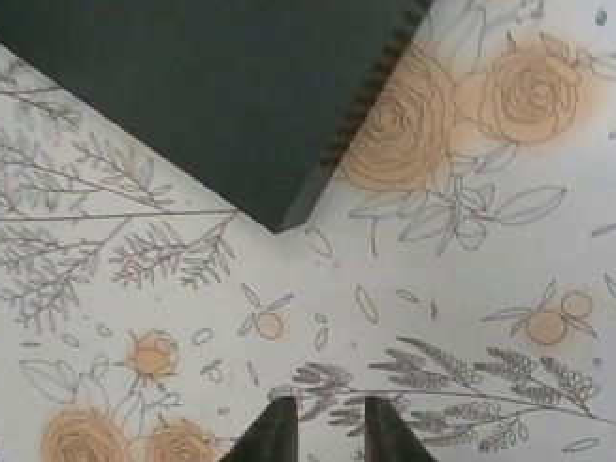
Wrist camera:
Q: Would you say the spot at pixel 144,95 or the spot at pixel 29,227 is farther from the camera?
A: the spot at pixel 29,227
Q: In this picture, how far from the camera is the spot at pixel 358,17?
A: about 199 mm
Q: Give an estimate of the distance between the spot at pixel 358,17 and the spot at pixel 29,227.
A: about 146 mm
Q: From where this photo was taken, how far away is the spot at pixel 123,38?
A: about 222 mm
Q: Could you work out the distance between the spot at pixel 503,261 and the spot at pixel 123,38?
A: about 128 mm
